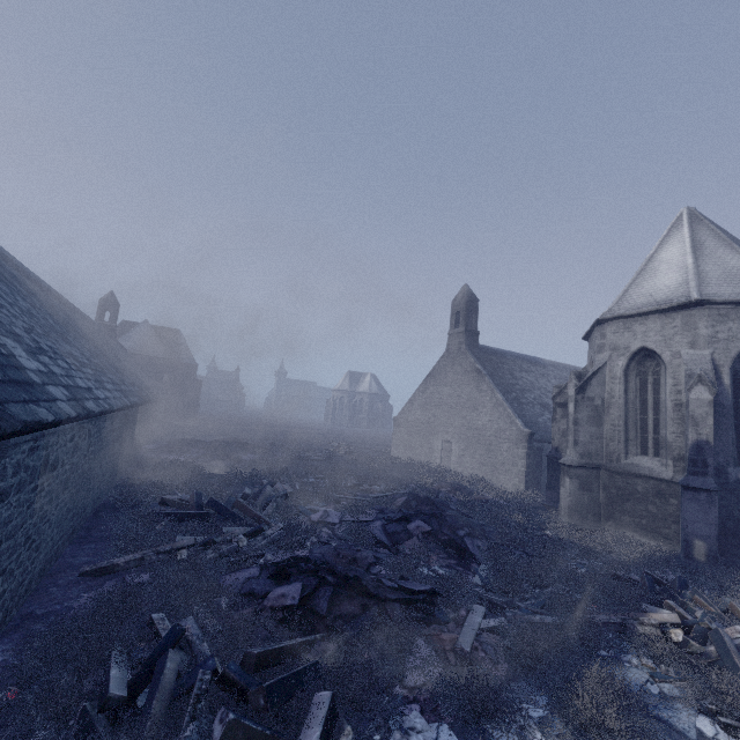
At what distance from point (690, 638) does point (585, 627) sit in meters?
1.57

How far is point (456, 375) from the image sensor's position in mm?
25422

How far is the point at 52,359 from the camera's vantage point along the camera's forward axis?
25.5 ft

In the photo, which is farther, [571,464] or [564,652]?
[571,464]

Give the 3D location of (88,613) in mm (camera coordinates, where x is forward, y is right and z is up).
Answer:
(4918, -3742, -3235)

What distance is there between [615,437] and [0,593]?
15110 mm

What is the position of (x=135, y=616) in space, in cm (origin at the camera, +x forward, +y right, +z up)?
(501, -317, -334)

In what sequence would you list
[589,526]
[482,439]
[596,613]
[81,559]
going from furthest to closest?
1. [482,439]
2. [589,526]
3. [81,559]
4. [596,613]

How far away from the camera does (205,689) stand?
3693 millimetres

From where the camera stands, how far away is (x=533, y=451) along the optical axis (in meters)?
19.2

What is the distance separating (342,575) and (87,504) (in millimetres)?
7096

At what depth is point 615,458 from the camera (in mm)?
12367

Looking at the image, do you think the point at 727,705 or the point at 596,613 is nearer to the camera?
the point at 727,705

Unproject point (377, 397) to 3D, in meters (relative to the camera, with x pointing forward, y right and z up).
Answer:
(78.62, 1.60, -5.77)

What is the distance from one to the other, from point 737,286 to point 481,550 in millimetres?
11169

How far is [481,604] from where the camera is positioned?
6.88 m

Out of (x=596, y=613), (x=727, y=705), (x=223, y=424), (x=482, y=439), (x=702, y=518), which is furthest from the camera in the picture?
(x=223, y=424)

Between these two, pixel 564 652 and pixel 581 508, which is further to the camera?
pixel 581 508

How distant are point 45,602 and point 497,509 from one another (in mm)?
11975

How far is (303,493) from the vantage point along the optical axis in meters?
12.9

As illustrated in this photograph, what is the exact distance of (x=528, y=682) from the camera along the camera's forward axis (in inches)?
183

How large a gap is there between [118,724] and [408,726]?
2.93m

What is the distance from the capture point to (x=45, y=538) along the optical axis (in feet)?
20.2
